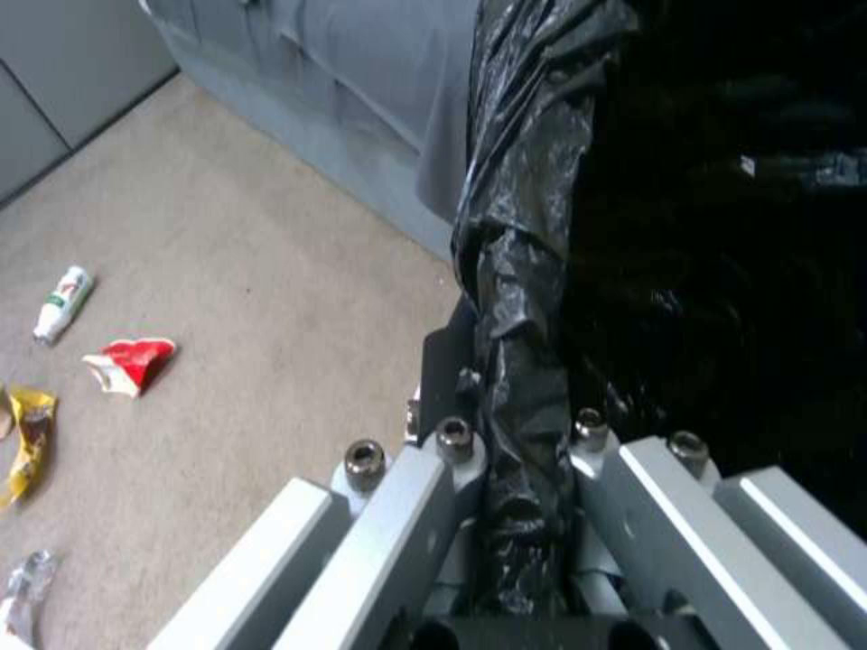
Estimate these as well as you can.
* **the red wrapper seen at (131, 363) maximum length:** 139 millimetres
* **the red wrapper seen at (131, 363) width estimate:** 89 millimetres
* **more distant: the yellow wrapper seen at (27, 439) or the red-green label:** the red-green label
